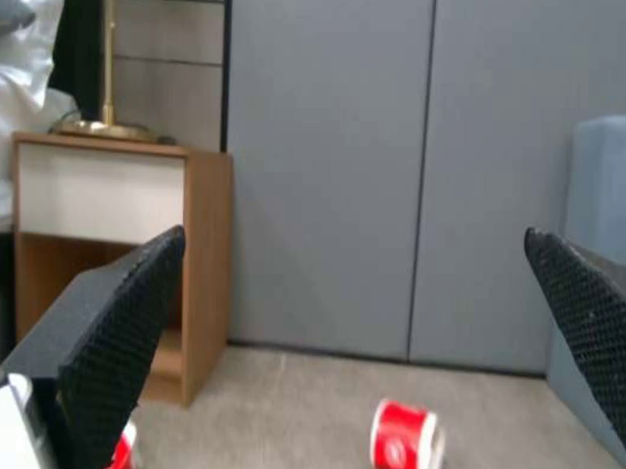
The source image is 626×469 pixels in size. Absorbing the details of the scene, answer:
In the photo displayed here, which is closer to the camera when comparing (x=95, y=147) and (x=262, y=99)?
(x=95, y=147)

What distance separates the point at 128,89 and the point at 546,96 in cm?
112.7

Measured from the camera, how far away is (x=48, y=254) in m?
0.903

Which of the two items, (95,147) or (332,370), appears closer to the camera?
(95,147)

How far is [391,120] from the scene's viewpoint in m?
1.039

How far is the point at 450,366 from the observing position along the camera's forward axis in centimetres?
111.1

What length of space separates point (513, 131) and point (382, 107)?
34.8 centimetres

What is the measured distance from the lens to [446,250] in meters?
1.072

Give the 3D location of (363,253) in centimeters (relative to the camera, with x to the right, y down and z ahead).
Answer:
(14.4, 3.9, 109.8)

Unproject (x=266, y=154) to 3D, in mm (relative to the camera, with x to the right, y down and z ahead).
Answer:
(-132, -168, 1086)

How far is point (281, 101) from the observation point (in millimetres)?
1062

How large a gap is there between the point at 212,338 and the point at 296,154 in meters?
0.431

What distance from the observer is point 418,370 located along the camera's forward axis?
1.096 metres

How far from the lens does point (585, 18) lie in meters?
0.954

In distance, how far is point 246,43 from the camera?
105.0 centimetres

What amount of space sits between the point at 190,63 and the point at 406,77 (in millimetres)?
587

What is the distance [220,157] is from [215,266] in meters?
0.207

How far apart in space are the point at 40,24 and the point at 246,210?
1.917ft

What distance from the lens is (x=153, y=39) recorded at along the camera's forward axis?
105.7 centimetres

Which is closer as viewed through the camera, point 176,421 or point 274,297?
point 176,421

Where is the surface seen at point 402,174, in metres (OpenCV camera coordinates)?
(0.246, -0.124, 1.057)
